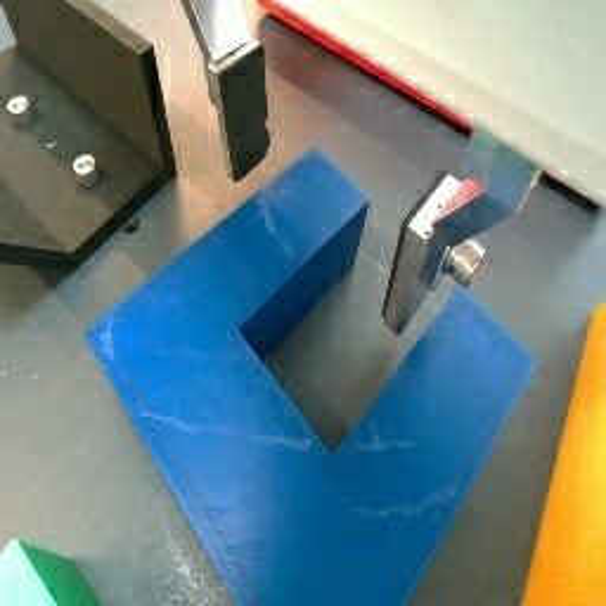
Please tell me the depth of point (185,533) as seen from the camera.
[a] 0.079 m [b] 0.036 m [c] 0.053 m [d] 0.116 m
[d] 0.116 m

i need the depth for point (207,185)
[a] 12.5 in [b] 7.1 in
[b] 7.1 in

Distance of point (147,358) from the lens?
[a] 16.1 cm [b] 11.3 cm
[b] 11.3 cm

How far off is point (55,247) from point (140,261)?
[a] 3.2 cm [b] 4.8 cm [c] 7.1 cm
[a] 3.2 cm

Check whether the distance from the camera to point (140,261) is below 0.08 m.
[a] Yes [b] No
[b] No

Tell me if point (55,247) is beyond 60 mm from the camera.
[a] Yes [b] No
[a] Yes

